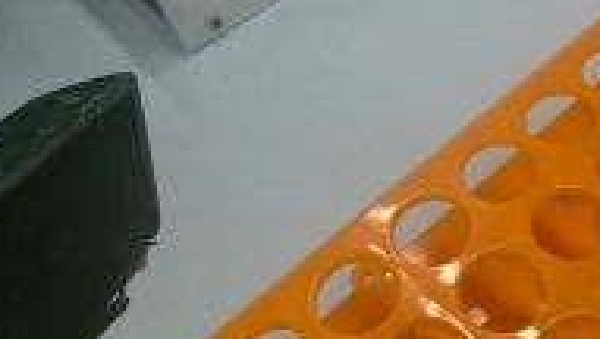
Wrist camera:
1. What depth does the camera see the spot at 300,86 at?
274 mm
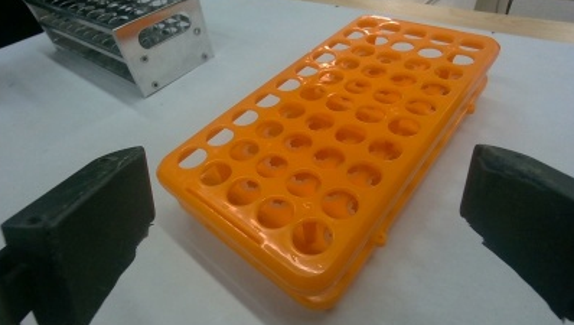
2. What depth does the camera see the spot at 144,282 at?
187 mm
